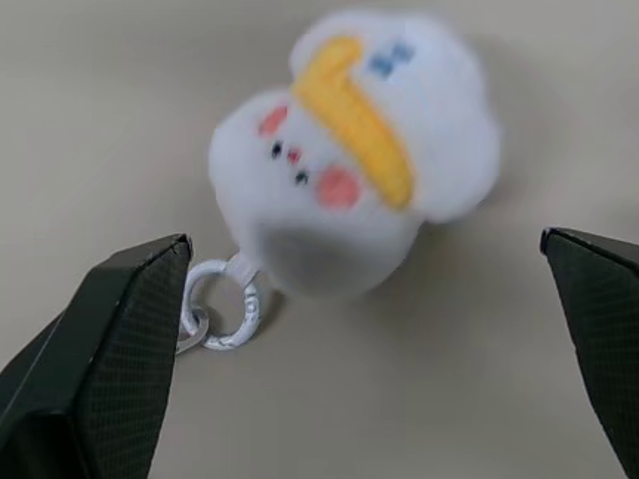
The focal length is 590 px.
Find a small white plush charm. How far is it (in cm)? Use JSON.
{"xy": [346, 154], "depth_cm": 12.1}
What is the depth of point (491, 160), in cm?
12.9
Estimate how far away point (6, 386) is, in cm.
6.3
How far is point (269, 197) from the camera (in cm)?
12.7
